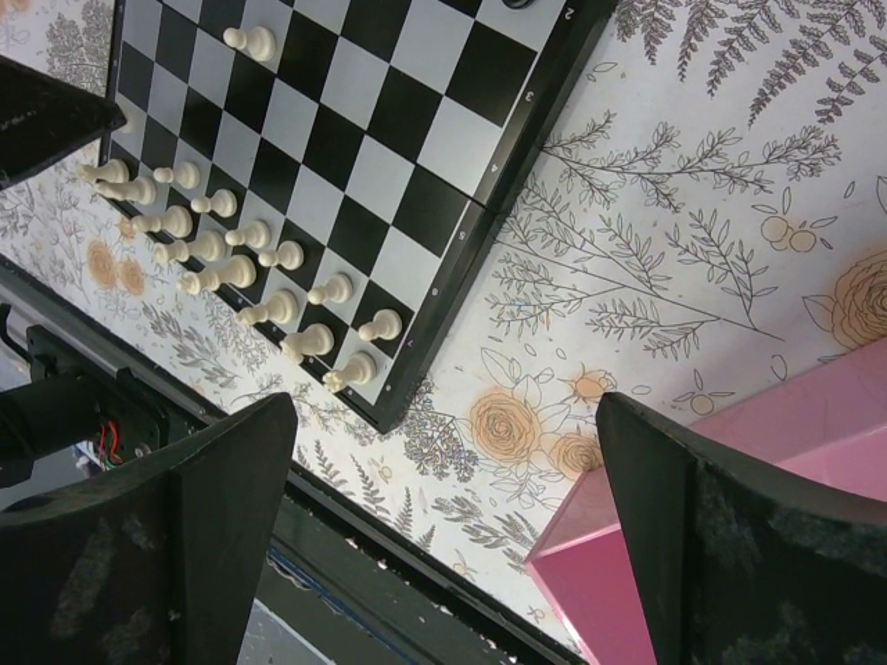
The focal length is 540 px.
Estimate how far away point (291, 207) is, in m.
0.295
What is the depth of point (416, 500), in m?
0.330
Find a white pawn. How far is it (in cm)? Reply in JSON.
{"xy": [337, 290], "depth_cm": 28.5}
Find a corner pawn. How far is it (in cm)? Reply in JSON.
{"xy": [358, 373], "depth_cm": 29.2}
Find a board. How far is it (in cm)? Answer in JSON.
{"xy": [380, 142], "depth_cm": 25.7}
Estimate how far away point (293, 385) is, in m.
0.358
